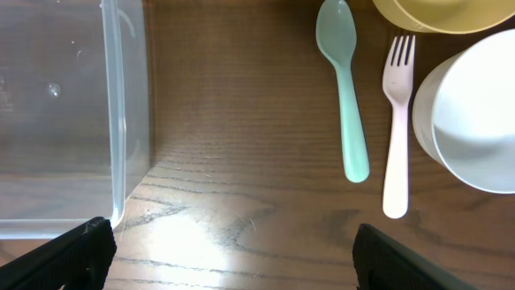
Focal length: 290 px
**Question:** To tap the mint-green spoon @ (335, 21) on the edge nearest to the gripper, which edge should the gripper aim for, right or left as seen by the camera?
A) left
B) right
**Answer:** A

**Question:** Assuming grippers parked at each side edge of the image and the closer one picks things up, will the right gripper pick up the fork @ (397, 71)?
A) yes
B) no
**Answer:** A

